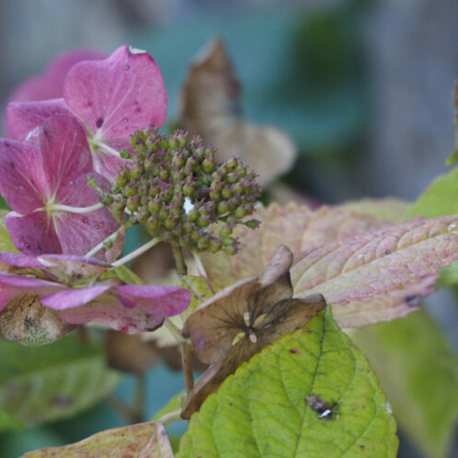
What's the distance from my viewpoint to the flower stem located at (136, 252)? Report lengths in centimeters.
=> about 21.6 centimetres
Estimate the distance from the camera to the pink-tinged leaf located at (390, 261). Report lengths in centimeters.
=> about 22.3 centimetres
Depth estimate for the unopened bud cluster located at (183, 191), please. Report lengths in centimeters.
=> about 22.0 centimetres
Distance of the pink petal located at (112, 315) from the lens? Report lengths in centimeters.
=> about 21.2 centimetres
